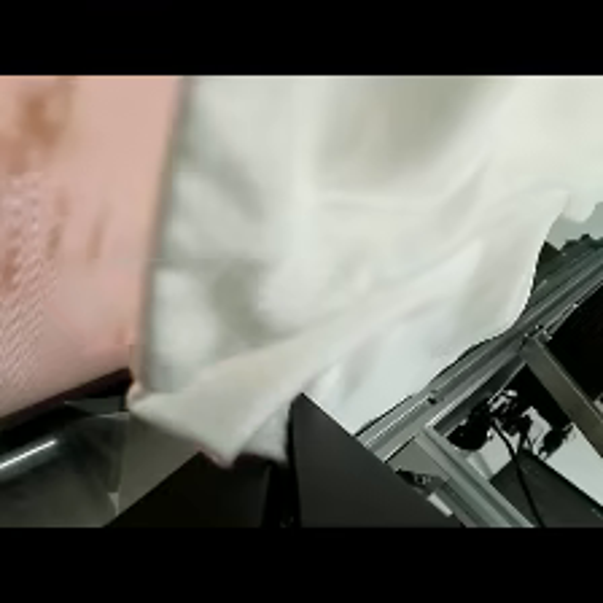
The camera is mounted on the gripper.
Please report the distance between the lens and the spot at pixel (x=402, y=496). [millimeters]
117
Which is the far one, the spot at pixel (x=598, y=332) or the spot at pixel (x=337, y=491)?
spot at pixel (x=598, y=332)
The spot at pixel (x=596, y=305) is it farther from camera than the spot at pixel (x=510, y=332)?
Yes.
